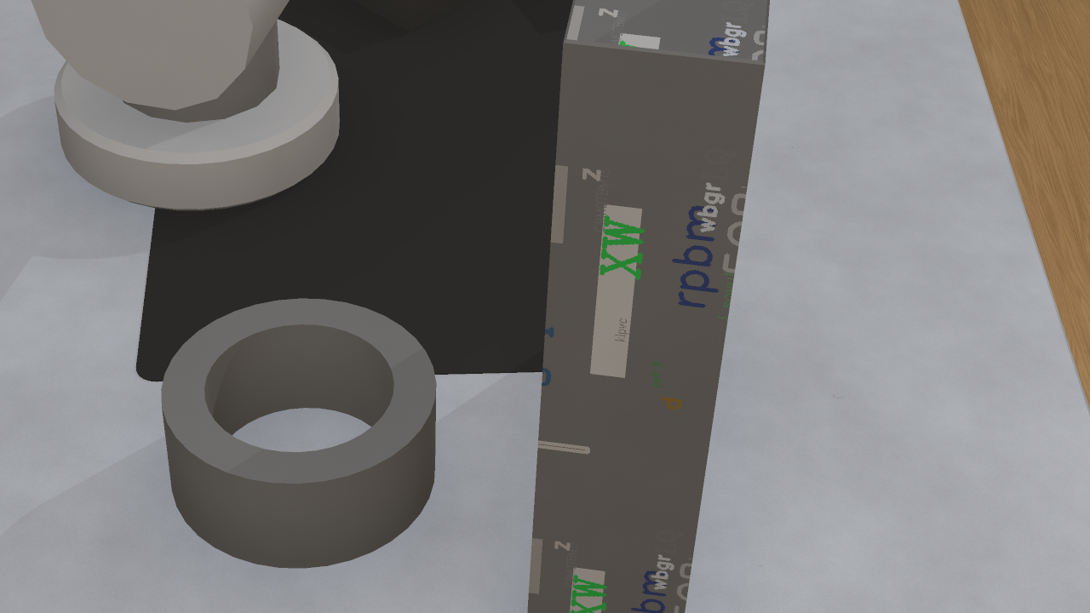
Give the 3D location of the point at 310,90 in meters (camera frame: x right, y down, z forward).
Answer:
(-0.118, -0.109, 0.925)

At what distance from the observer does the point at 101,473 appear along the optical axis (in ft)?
2.50

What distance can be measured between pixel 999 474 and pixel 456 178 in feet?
1.03

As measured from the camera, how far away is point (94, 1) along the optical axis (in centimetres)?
84.2

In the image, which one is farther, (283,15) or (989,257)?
(283,15)

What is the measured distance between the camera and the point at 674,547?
0.64 meters

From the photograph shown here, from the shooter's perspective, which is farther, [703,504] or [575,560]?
[703,504]

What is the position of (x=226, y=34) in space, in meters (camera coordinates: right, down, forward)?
(-0.145, -0.124, 0.838)

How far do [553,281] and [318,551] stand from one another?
20.9 centimetres

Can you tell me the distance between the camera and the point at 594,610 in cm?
66.4

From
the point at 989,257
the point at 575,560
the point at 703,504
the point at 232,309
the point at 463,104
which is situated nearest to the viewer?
the point at 575,560

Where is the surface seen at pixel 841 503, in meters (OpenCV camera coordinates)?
(0.125, 0.083, 0.770)

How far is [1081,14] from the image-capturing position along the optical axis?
2531mm

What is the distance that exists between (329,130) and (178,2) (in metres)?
0.12

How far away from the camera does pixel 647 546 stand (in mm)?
639

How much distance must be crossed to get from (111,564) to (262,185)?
0.24 m

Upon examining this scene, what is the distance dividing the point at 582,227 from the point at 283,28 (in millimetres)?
458

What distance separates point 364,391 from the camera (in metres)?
0.78

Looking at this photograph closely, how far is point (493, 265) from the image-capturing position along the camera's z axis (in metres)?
0.88

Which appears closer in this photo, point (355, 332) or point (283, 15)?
point (355, 332)

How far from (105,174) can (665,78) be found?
1.488ft

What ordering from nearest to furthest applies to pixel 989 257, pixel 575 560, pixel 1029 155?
pixel 575 560 → pixel 989 257 → pixel 1029 155

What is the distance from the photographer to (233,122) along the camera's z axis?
0.90 m
